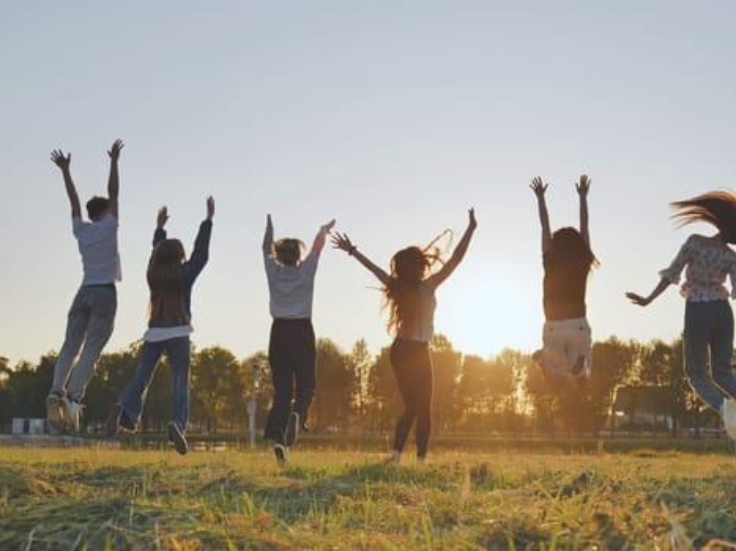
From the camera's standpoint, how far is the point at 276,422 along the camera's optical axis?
35.0 ft

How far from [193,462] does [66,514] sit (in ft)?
19.0

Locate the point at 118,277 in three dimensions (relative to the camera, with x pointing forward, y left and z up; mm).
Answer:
(10827, 2975, -29)

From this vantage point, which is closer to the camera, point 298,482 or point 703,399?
point 298,482

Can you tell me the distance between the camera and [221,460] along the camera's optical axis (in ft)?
35.3

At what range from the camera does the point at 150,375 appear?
10759mm

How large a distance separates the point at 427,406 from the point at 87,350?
4.05 m

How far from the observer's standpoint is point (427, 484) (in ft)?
23.9

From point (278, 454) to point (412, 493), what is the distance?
435 cm

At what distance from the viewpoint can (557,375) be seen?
31.9 ft

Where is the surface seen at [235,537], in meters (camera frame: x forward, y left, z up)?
(3.89, 0.57, -1.14)

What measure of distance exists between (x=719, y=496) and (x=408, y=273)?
6.15m

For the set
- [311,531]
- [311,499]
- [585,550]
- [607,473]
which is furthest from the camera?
[607,473]

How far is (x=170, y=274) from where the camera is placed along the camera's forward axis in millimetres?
10683

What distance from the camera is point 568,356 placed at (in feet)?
31.2

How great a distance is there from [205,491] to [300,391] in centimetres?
446

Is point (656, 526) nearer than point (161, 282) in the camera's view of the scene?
Yes

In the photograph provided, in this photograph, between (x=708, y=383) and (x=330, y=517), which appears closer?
(x=330, y=517)

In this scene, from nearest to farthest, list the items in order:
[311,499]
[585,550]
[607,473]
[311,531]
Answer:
1. [585,550]
2. [311,531]
3. [311,499]
4. [607,473]

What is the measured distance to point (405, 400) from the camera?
1023 centimetres

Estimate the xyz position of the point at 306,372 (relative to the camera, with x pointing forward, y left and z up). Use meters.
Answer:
(10.81, 0.74, -1.17)

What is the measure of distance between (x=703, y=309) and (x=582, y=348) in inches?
55.3

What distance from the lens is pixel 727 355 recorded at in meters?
9.47
